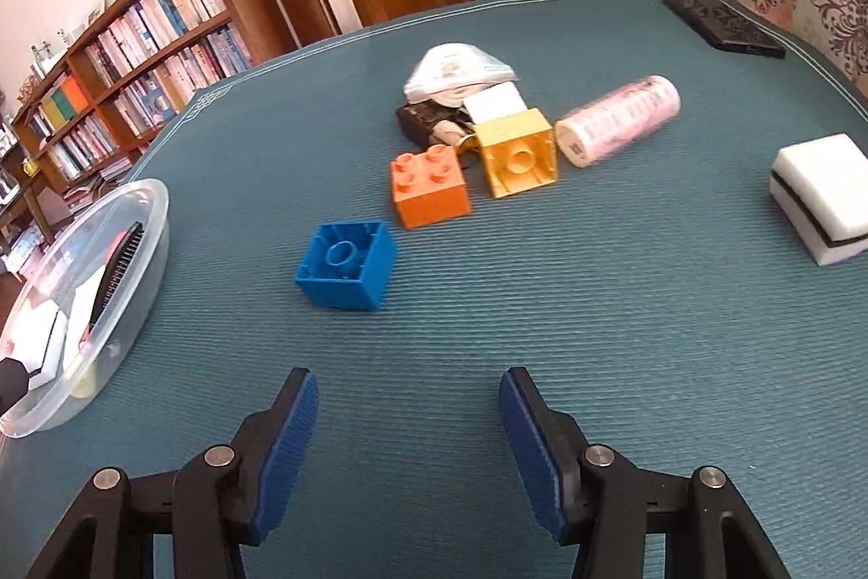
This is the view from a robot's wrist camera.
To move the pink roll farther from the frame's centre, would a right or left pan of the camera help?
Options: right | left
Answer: left
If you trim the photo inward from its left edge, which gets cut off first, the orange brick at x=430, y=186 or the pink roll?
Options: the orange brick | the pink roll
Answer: the orange brick
